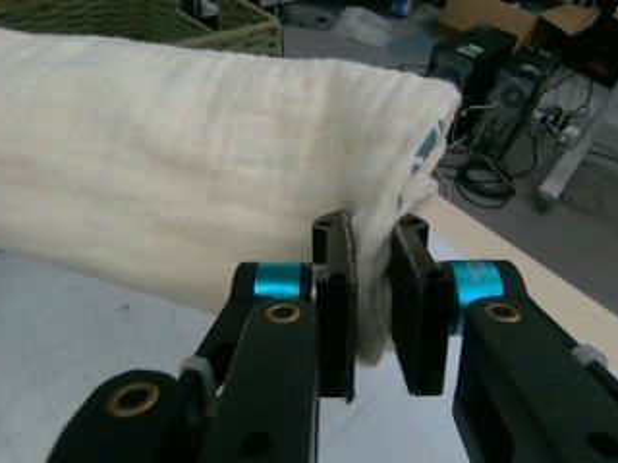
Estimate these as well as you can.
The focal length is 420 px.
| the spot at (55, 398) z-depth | 25.3 centimeters |
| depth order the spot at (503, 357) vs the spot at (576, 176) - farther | The spot at (576, 176) |
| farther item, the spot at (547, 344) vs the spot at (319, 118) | The spot at (319, 118) |
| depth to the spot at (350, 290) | 8.0 centimeters |
